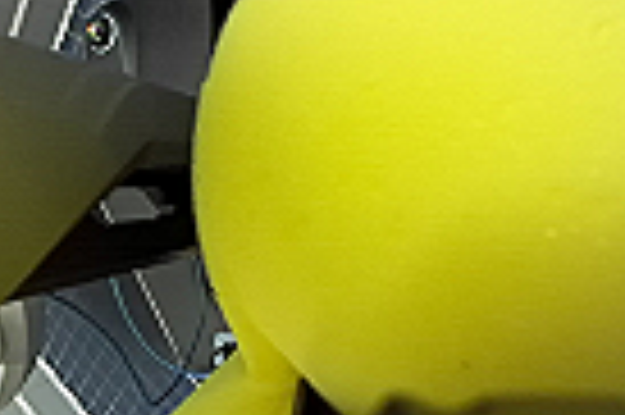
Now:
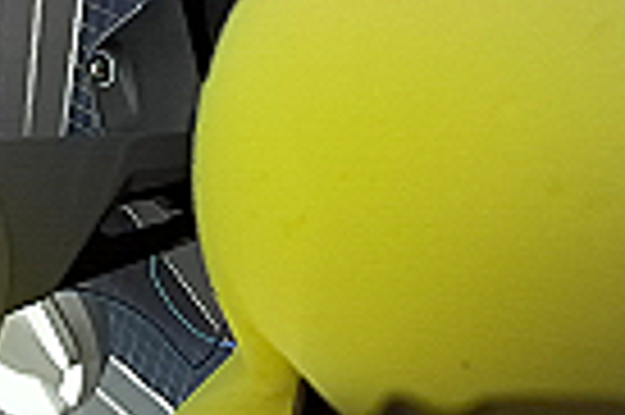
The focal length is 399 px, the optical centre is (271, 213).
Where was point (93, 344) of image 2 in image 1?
[23, 346]
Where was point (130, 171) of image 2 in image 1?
[144, 140]
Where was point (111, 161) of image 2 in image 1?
[122, 120]
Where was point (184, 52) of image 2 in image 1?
[202, 33]
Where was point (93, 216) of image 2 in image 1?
[80, 195]
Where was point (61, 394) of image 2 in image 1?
out of view
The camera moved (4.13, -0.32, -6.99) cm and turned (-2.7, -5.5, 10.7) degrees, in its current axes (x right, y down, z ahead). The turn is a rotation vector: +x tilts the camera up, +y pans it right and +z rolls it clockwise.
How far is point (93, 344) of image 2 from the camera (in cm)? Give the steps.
In image 1: (23, 346)
Lens distortion: small
Without the rotation = (23, 346) rotated by (2.7, 5.5, -10.7) degrees = (101, 357)
Parallax in y = 357 - 344 = 13 px
Pixels from centre = 357 - 213 = 144 px
Depth = (focal length * move down - pixels from centre * move ahead) / parallax = (399 * (-0.32) - 144 * (-6.99)) / 13 = (-127.68 - (-1006.56)) / 13 = 878.88 / 13 = 67.6 cm
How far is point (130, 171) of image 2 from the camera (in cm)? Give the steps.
In image 1: (144, 140)
Lens distortion: small
Without the rotation = (144, 140) rotated by (2.7, 5.5, -10.7) degrees = (171, 144)
Parallax in x = 171 - 130 = 41 px
Pixels from centre = 171 - 271 = -100 px
Depth = (focal length * move right - pixels from centre * move ahead) / parallax = (399 * 4.13 - (-100) * (-6.99)) / 41 = (1647.87 - 699) / 41 = 948.87 / 41 = 23.1 cm
